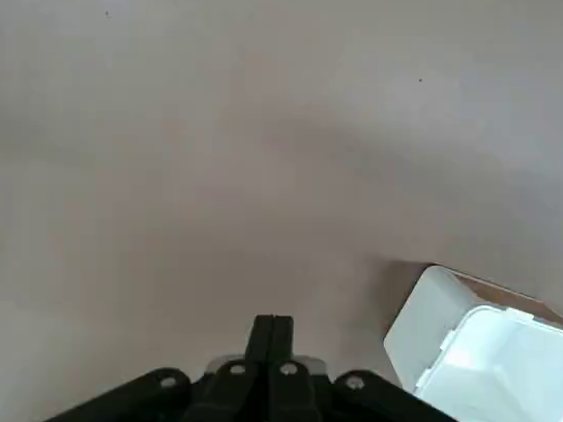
What distance separates the spot at pixel x=474, y=277 from the camera? About 0.510 m.
Give me the direct distance from the spot at pixel x=258, y=132 to the spot at pixel x=474, y=277. About 0.337 m.
Looking at this photo, what's the depth of the spot at pixel x=279, y=186? About 0.427 m.
Which one is more in the foreground, the spot at pixel x=346, y=147 or the spot at pixel x=170, y=11? The spot at pixel x=170, y=11.
Distance from the spot at pixel x=170, y=11 to the spot at pixel x=346, y=147? About 0.209 m.
Depth of the spot at pixel x=258, y=132 from the viewer? About 0.403 m.
How far does the spot at pixel x=227, y=178 sit from the spot at pixel x=279, y=186? About 0.056 m.
